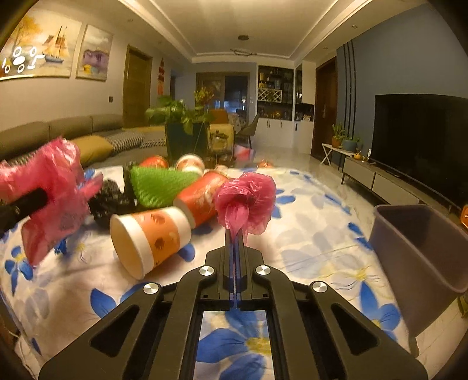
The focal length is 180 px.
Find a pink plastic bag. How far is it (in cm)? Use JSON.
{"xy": [244, 202], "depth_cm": 15.9}
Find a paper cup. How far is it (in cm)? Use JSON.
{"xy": [145, 238], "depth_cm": 15.5}
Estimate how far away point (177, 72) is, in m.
4.147
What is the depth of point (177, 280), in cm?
17.1
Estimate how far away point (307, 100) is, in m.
3.892
